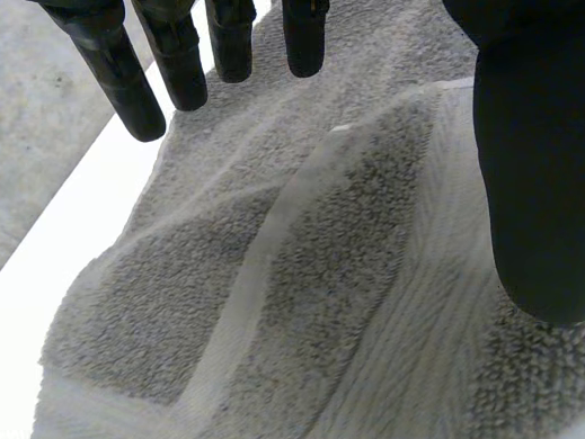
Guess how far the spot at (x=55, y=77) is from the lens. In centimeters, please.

60.8 cm.

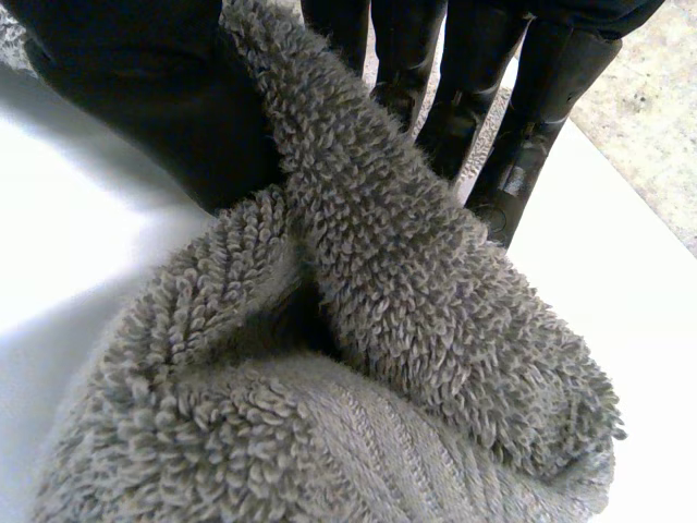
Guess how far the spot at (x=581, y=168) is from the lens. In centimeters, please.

53.7 cm.

